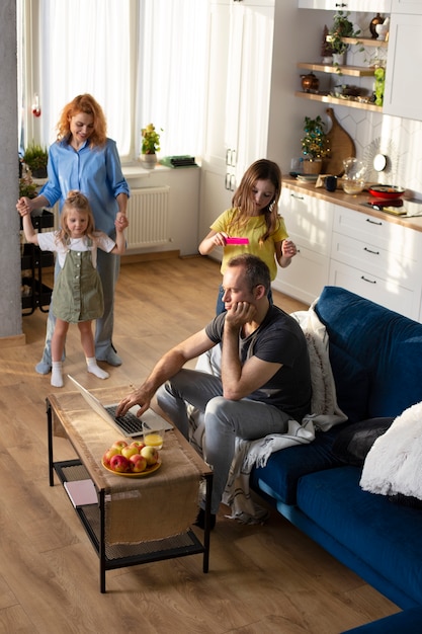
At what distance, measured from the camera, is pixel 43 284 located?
21.3 ft

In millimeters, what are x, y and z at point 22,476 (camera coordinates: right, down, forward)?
(-866, 734, 4234)

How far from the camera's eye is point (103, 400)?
12.7ft

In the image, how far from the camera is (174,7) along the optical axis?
7.32 meters

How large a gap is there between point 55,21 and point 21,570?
458cm

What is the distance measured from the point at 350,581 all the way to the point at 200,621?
2.09 ft

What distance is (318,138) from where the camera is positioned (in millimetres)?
6902

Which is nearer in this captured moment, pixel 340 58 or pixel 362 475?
pixel 362 475

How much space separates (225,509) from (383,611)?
0.90m

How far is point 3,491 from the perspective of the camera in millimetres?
4102

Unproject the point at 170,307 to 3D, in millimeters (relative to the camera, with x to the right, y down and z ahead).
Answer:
(-293, -70, 6652)

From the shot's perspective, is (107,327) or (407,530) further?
(107,327)

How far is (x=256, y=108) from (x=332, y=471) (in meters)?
4.02

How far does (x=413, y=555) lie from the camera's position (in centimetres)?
304

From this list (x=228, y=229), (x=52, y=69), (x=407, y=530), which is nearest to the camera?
(x=407, y=530)

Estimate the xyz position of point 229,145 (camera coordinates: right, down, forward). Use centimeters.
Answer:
(15, -137, 733)

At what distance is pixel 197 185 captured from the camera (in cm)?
786

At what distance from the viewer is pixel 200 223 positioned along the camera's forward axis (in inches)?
313

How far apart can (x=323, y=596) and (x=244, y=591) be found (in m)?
0.30

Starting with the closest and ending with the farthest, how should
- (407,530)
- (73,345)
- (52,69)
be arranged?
(407,530) → (73,345) → (52,69)

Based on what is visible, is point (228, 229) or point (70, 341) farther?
point (70, 341)

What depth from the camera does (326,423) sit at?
12.6 ft

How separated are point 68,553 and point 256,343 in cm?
112
